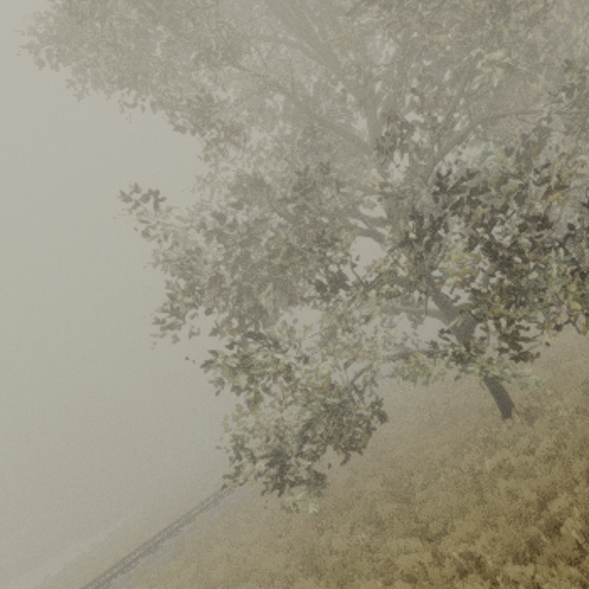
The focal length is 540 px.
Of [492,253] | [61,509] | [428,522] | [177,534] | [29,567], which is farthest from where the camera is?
[61,509]

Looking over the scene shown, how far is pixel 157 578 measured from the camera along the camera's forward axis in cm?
1576

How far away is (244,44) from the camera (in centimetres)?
1541

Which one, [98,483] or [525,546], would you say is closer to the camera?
[525,546]

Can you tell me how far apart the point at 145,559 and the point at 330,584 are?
13.4m

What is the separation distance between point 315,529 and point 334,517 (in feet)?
1.84

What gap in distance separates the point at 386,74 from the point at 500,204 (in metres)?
4.57

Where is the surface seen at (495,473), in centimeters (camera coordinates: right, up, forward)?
(406, -362, 1003)

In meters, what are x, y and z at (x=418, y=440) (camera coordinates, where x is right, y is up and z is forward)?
(4.06, -4.76, 16.63)

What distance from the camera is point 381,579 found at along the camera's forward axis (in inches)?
313

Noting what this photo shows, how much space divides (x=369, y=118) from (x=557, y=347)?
11.4 m

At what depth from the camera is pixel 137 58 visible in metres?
12.9

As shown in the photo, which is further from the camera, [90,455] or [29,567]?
[90,455]

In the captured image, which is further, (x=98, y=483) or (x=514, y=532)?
(x=98, y=483)

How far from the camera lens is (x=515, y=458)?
9542mm

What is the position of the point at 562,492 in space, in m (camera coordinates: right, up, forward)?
(4.29, -3.15, 7.78)

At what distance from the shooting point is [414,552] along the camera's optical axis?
8.33 metres

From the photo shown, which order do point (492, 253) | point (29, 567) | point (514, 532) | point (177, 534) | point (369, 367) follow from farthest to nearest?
point (29, 567) > point (177, 534) > point (369, 367) > point (492, 253) > point (514, 532)

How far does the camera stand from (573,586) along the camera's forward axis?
5365 millimetres
